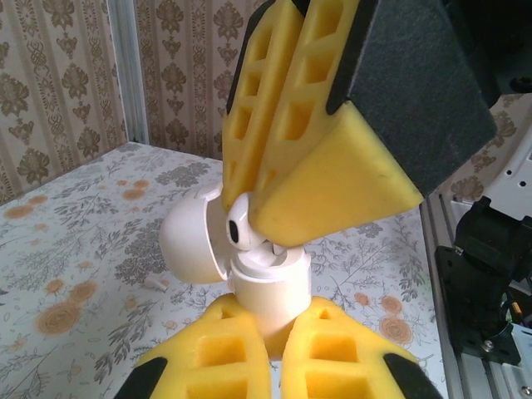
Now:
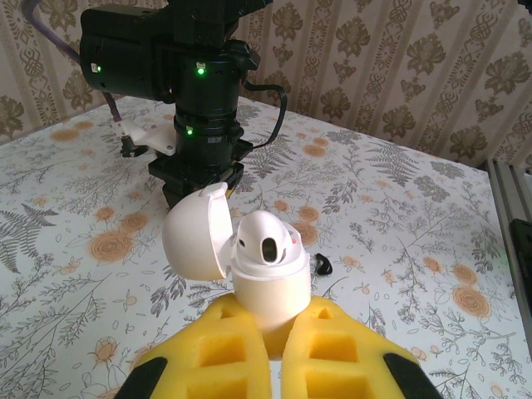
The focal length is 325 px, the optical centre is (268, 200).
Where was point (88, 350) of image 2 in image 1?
out of view
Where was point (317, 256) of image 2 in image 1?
hidden
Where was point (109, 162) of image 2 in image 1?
[61, 234]
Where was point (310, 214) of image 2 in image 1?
hidden
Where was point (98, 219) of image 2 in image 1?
[48, 292]
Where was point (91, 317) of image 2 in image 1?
[34, 392]
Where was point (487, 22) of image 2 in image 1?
hidden
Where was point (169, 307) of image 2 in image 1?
[112, 372]
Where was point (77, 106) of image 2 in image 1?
[33, 181]
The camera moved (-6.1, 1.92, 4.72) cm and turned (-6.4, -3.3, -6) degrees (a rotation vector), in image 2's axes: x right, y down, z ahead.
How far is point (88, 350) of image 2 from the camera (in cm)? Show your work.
In image 1: out of view, so can't triangulate
Depth ≈ 26.3 cm
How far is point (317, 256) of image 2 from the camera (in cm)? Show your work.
In image 1: hidden, so can't triangulate
Depth ≈ 37.1 cm
